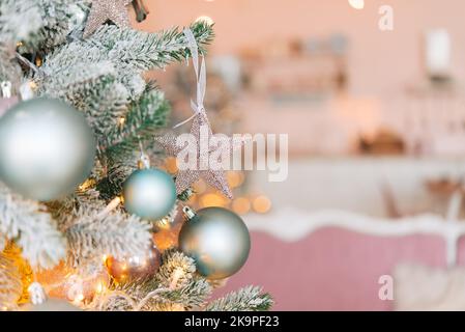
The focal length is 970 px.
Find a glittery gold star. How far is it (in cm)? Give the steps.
Position in the image: (201, 158)
Opposite edges: (172, 134), (230, 198)
Size in the image = sqrt((230 - 172)^2 + (198 - 134)^2) = 86 px
True size ≈ 10.6 cm
Depth = focal length * true size / size in the image = 970 * 10.6 / 86 = 119.6 cm
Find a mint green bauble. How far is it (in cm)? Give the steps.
Position in the image: (149, 194)
Opposite edges: (123, 190), (175, 197)
Size in the image = sqrt((175 - 123)^2 + (197 - 190)^2) = 52 px
True size ≈ 5.6 cm
Depth = focal length * true size / size in the image = 970 * 5.6 / 52 = 104.5 cm
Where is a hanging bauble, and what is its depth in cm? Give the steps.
Position in the image: (215, 241)
Opposite edges: (186, 208), (238, 270)
Size in the image = sqrt((238 - 186)^2 + (270 - 208)^2) = 81 px
True size ≈ 9.3 cm
Depth = focal length * true size / size in the image = 970 * 9.3 / 81 = 111.4 cm
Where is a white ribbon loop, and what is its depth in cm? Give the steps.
Position in the image: (198, 77)
Opposite edges: (190, 29), (196, 115)
Size in the image = sqrt((196 - 190)^2 + (115 - 29)^2) = 86 px
True size ≈ 10.3 cm
Depth = focal length * true size / size in the image = 970 * 10.3 / 86 = 116.2 cm
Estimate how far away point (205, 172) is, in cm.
119.3
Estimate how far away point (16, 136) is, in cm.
90.3
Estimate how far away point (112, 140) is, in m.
1.031
